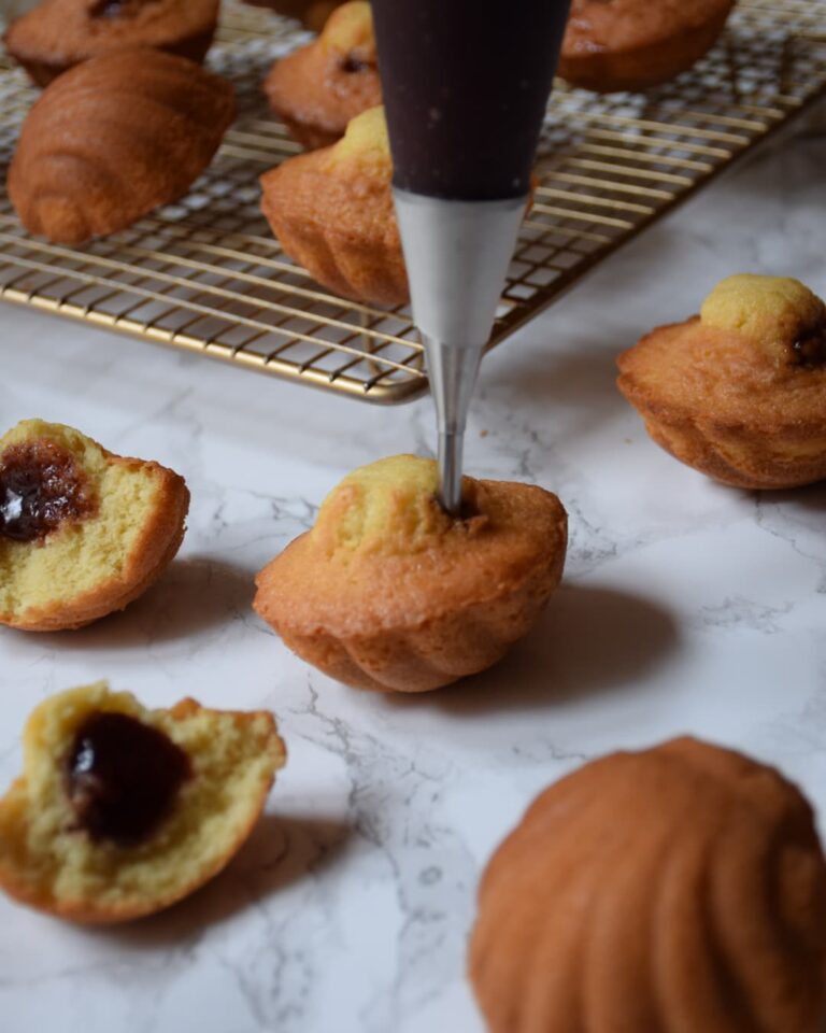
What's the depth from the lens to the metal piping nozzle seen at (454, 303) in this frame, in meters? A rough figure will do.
The metal piping nozzle seen at (454, 303) sits about 0.41 m away.

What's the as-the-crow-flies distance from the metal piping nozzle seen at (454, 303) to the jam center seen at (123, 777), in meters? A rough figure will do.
My estimate is 0.11 m.

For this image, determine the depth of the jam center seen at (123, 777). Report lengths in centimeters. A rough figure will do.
Roughly 41 cm from the viewpoint.

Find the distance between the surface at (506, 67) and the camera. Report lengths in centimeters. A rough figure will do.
About 38 cm from the camera.

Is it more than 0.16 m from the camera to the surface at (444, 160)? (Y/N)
Y.

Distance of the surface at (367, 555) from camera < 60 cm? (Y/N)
Y.

